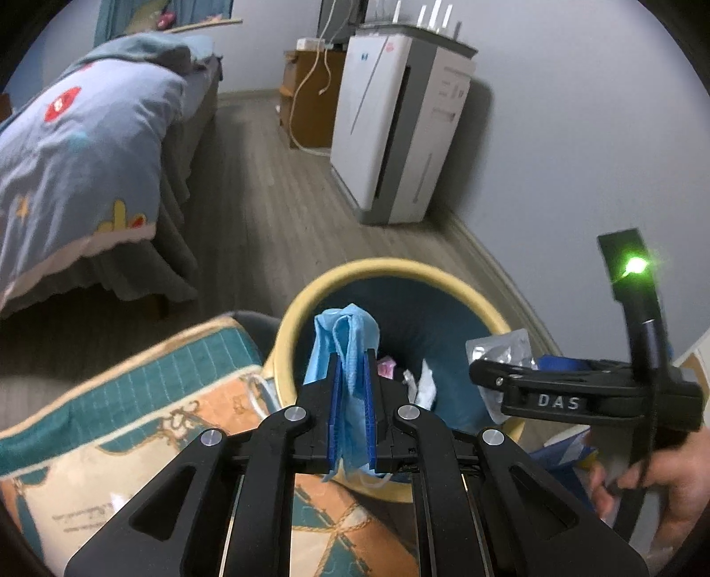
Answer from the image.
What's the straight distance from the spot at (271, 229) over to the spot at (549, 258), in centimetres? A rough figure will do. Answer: 73 cm
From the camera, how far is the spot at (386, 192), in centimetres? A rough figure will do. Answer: 74 cm
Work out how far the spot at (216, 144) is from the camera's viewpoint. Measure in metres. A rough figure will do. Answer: 1.12 m
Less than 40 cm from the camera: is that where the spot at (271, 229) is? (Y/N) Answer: N
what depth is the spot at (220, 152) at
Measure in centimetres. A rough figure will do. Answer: 104 cm
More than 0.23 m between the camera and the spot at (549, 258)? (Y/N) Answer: Y
